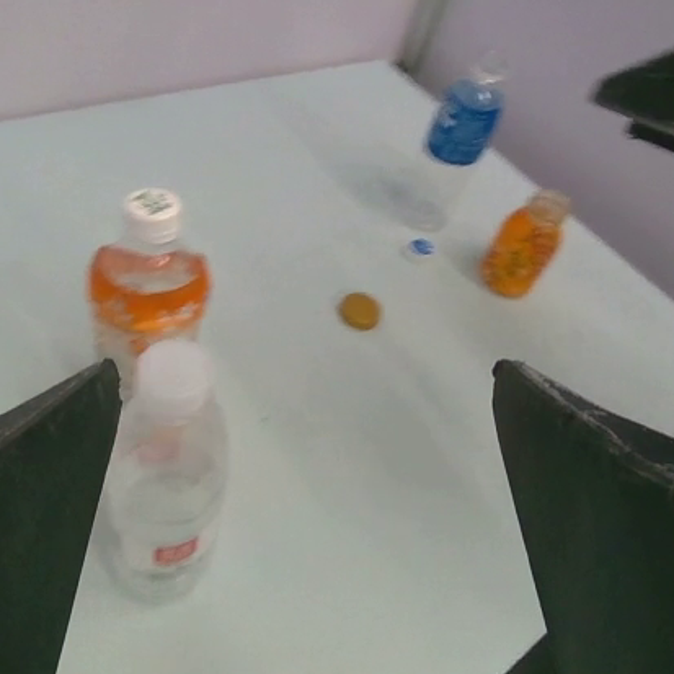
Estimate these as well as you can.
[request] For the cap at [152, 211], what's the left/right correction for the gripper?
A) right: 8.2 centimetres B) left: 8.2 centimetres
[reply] B)
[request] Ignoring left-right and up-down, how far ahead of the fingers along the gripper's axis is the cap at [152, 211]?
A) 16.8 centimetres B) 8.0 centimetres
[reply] A)
